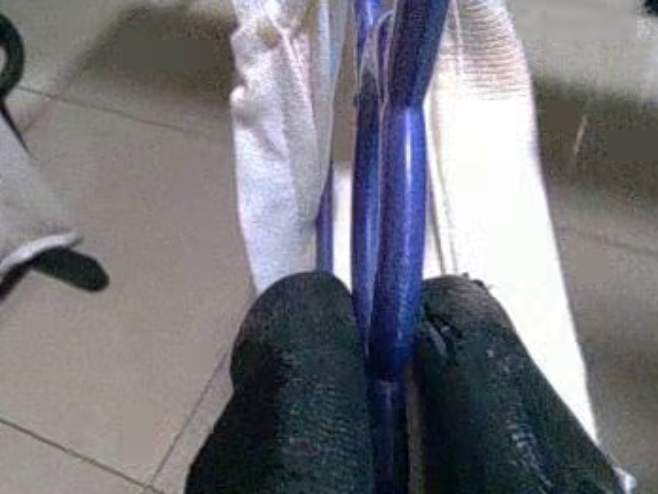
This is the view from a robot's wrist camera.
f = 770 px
Estimate the distance from the camera to the blue bar @ (x=405, y=120). A rough figure will do.
8 cm
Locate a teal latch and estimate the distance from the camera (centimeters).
teal latch not found
